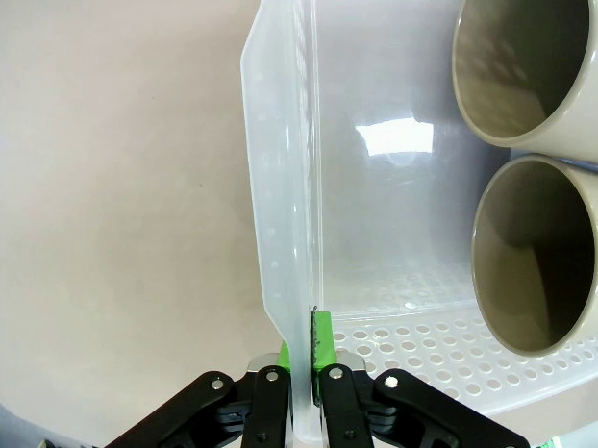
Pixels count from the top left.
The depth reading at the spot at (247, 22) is fifteen centimetres.
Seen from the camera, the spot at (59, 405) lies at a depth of twenty-eight centimetres.
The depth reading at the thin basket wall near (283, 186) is nine centimetres.
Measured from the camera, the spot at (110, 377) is twenty-five centimetres away.
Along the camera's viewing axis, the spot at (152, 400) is twenty-five centimetres out.
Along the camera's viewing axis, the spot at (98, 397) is twenty-six centimetres out.
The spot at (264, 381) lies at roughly ten centimetres from the camera.
